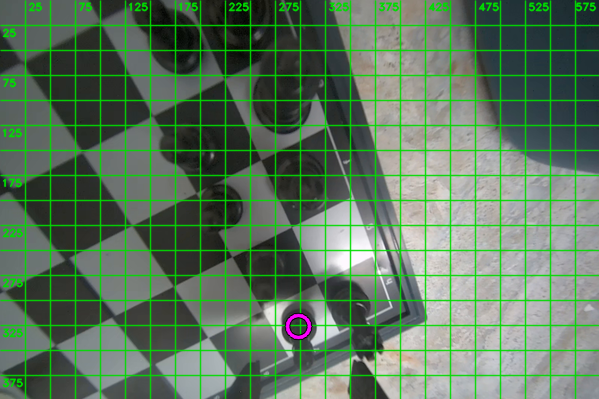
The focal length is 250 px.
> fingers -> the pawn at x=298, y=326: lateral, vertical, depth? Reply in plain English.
1 millimeter left, 2 millimeters up and 22 millimeters forward.
